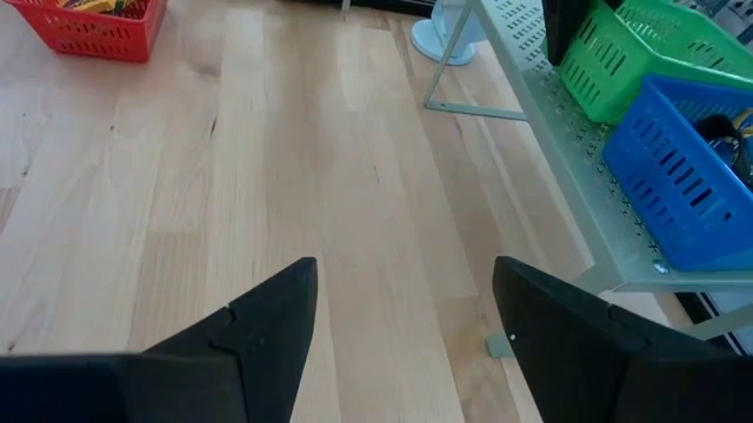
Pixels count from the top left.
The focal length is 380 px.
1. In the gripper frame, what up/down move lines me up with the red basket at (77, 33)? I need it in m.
Up by 0.087 m.
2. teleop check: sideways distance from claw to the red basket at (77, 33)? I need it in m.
Left by 0.305 m.
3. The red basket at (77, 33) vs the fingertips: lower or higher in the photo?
Higher.
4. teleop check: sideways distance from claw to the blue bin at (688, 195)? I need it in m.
Right by 0.155 m.
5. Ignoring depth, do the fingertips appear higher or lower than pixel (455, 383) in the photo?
Higher.
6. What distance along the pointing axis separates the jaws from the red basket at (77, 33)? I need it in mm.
About 314 mm.
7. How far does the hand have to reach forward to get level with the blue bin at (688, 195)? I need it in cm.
About 9.5 cm.
